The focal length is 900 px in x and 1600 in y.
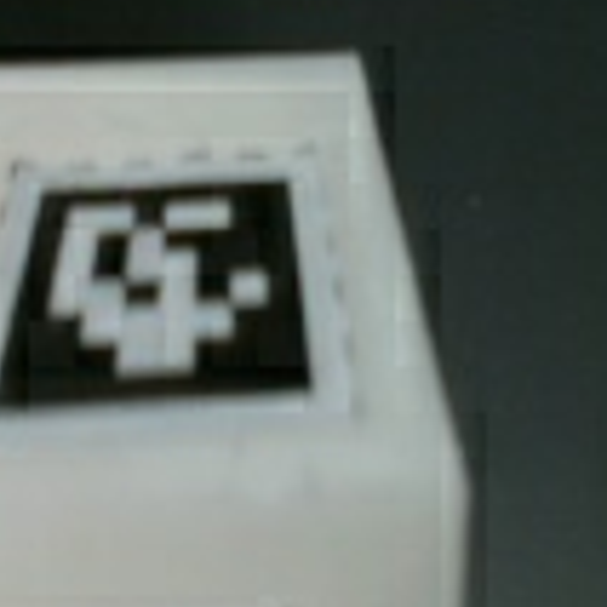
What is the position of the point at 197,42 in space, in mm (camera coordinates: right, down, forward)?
(-19, -26, 158)

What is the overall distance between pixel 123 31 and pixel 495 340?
3.02 inches

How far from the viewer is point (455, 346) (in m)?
0.173

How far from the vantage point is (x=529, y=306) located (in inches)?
6.85

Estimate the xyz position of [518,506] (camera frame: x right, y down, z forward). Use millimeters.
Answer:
(42, 22, 180)

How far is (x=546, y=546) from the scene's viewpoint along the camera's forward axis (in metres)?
0.182

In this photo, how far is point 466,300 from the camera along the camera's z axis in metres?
0.172

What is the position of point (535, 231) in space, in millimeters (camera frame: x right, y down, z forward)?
(43, -8, 172)

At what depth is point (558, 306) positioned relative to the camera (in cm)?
17.5

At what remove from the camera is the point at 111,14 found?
6.14 inches

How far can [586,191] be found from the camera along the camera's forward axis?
17.2 cm

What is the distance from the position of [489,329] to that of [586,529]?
32mm

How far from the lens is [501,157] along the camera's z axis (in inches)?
6.64

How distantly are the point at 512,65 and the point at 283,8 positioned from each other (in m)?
0.042

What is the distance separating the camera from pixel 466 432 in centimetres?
17.6

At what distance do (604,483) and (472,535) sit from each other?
0.088ft
